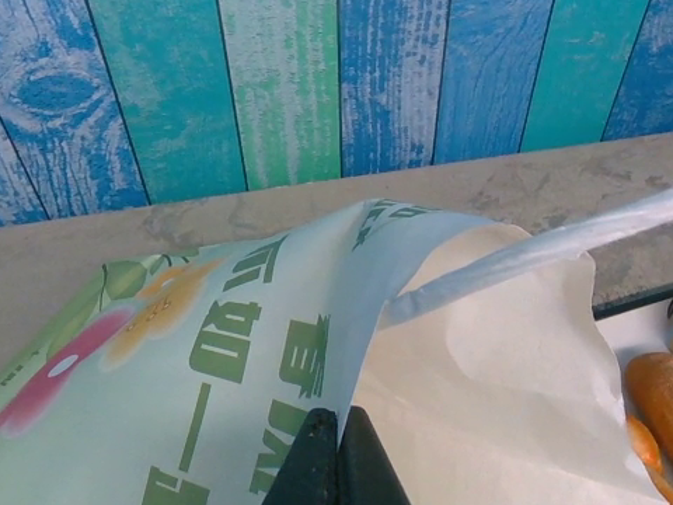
[request] Camera distance of the paper bag seen at x=499, y=375?
1: 74.1 cm 2: 16.2 cm 3: 34.7 cm 4: 158.1 cm
[reply] 2
[request] From this vantage point, how far off is the surface at x=215, y=75?
1: 75.0 cm 2: 45.7 cm
[reply] 2
[request] Next: the surface at x=170, y=472 or the surface at x=663, y=270, which is closer to the camera?
1: the surface at x=663, y=270 2: the surface at x=170, y=472
[reply] 2
[request] Range to the surface at x=460, y=125?
1: 25.3 cm 2: 53.9 cm
[reply] 2
[request] How far into the scene is the surface at x=60, y=100, counting from the camera?
1: 10.0 cm 2: 21.0 cm 3: 44.4 cm
[reply] 3
[request] what's the real distance the surface at x=215, y=75 to the paper bag seen at x=499, y=375
1: 37.9 cm 2: 17.8 cm
[reply] 1
[request] Check which of the surface at x=609, y=153 and the surface at x=56, y=122 is farther from the camera.
1: the surface at x=609, y=153 2: the surface at x=56, y=122
[reply] 1
[request] Please compute the straight-line distance between the surface at x=170, y=472 and the surface at x=60, y=100.
1: 40.1 cm 2: 79.7 cm 3: 56.5 cm 4: 112.4 cm
[reply] 1
